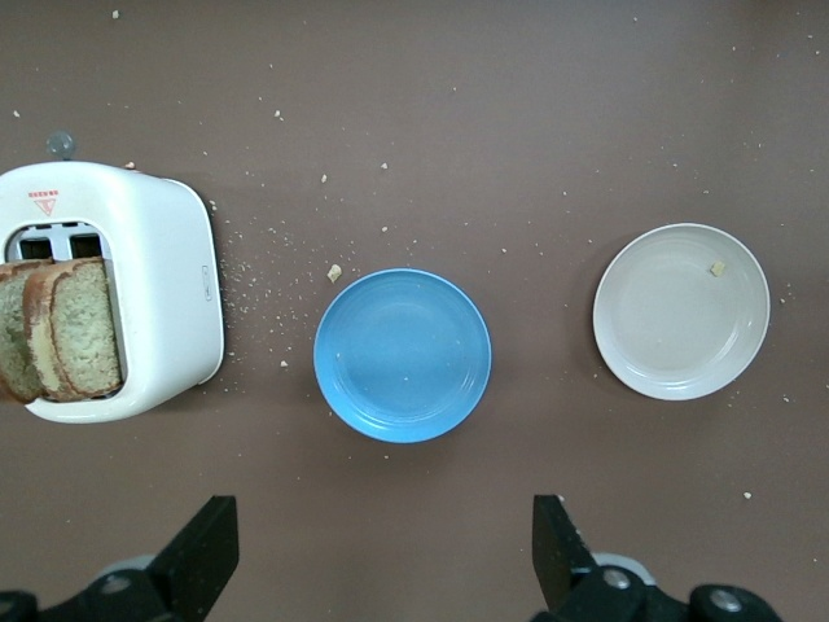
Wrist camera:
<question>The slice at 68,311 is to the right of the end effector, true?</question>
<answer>no</answer>
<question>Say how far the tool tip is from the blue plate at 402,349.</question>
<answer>41.4 cm</answer>
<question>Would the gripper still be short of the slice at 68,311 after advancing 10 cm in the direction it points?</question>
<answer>yes</answer>
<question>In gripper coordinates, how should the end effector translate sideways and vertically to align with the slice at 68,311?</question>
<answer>left 25.4 cm and up 4.7 cm</answer>
